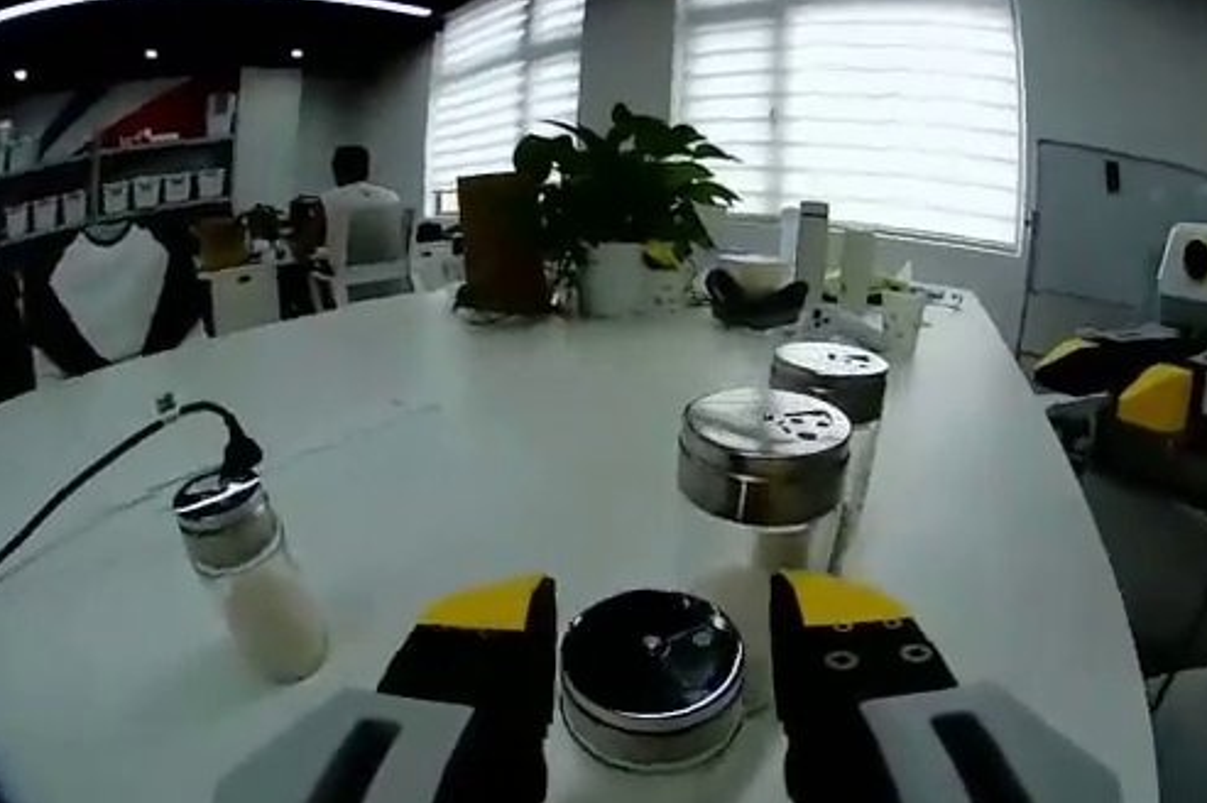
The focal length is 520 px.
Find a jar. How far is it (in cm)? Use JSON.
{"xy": [250, 547], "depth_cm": 13.1}
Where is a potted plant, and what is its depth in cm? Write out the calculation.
Position in the image: (627, 187)
Edges: (544, 235), (710, 175)
Apparent size = sqrt((710 - 544)^2 + (235 - 175)^2) = 177 px
Real size ≈ 29.1 cm
Distance = focal length * real size / apparent size = 520 * 29.1 / 177 = 85.5 cm
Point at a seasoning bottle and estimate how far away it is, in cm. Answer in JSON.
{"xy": [762, 454], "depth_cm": 13.2}
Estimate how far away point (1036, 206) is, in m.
1.461
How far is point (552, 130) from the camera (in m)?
2.971
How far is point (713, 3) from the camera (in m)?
2.227
